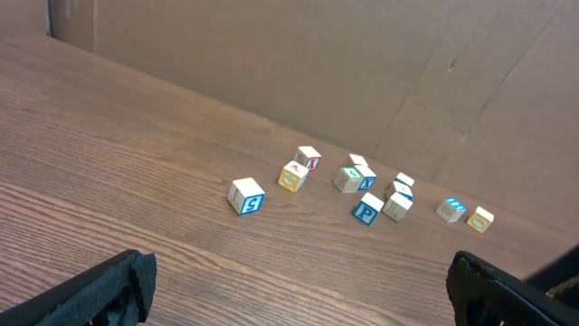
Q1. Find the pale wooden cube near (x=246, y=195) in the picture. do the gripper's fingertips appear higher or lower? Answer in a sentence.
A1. The gripper's fingertips are lower in the picture.

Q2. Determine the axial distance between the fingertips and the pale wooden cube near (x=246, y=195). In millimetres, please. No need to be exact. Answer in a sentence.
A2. In the gripper's forward direction, the gap from the tips to the pale wooden cube near (x=246, y=195) measures 220 mm.

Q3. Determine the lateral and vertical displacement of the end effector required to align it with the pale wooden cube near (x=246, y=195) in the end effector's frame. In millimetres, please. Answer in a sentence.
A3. In the gripper's frame, pointing the fingers straight at the pale wooden cube near (x=246, y=195) calls for a shift of 51 mm to the left and 111 mm down.

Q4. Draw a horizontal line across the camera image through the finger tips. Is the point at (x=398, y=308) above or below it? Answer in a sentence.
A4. The point at (x=398, y=308) appears below the finger tips in the camera image.

